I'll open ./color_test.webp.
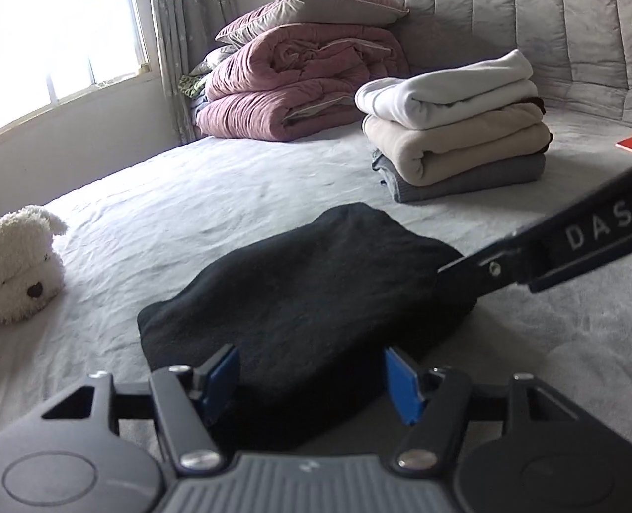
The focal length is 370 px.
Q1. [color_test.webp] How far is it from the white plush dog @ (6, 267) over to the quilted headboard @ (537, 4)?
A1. The white plush dog @ (6, 267) and the quilted headboard @ (537, 4) sit about 1100 mm from each other.

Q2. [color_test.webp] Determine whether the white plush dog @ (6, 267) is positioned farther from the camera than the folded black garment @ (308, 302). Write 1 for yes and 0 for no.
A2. 1

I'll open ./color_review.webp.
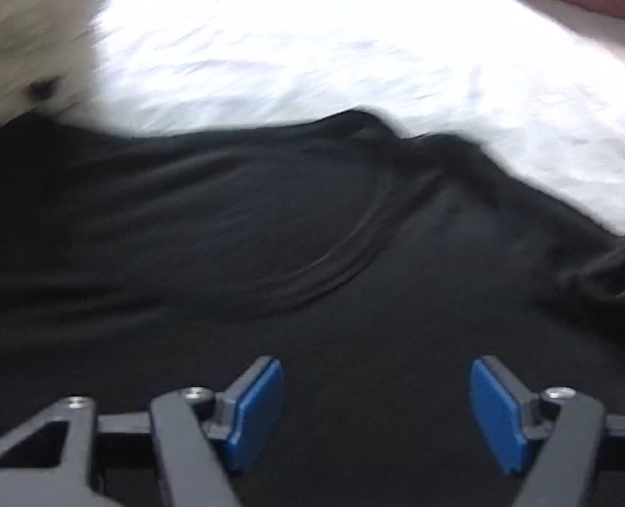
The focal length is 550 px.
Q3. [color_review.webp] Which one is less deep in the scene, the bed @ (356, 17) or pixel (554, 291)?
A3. For the bed @ (356, 17) versus pixel (554, 291), closer to the camera is pixel (554, 291).

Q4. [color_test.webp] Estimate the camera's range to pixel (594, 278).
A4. Looking through the camera, pixel (594, 278) is about 196 mm away.

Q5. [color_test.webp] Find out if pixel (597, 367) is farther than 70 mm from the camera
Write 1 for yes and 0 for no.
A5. 1

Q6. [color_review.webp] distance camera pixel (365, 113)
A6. The range from the camera to pixel (365, 113) is 326 mm.

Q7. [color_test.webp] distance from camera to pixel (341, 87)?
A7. As far as I can tell, pixel (341, 87) is 933 mm from the camera.

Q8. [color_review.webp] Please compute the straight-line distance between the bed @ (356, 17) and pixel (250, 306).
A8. The segment joining the bed @ (356, 17) and pixel (250, 306) has a length of 367 mm.

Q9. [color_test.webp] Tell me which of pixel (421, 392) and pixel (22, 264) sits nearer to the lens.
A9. Between pixel (421, 392) and pixel (22, 264), the one that comes first in depth is pixel (421, 392).

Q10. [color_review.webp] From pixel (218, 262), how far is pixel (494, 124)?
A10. distance from pixel (218, 262) to pixel (494, 124) is roughly 250 mm

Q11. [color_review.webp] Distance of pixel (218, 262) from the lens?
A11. Pixel (218, 262) is at a depth of 239 mm.

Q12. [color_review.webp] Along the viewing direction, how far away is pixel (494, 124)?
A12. Relative to the camera, pixel (494, 124) sits at a depth of 385 mm.

